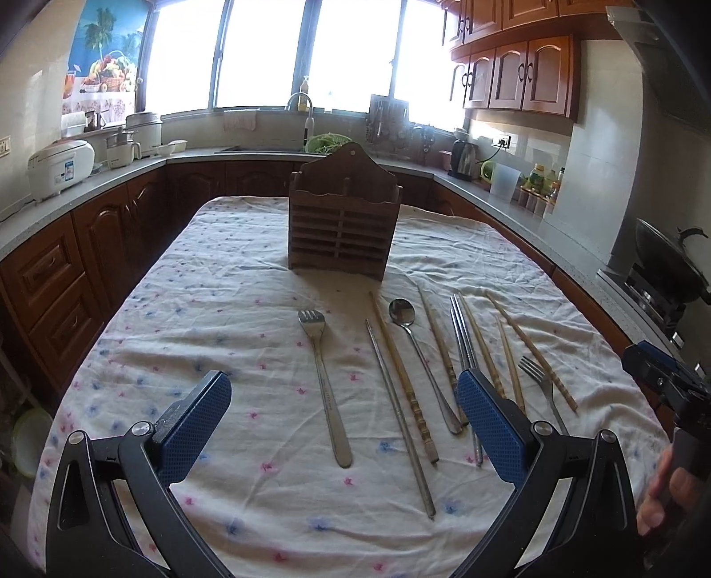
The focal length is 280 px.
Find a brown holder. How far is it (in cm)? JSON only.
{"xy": [344, 201], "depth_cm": 34.1}
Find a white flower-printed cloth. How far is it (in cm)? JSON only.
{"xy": [267, 494], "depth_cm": 14.5}
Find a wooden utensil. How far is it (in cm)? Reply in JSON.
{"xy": [430, 314], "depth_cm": 34.4}
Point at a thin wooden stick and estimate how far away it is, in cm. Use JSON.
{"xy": [430, 448], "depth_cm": 18.8}
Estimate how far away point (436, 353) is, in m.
0.28
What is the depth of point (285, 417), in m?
0.20
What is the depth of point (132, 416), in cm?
16.5
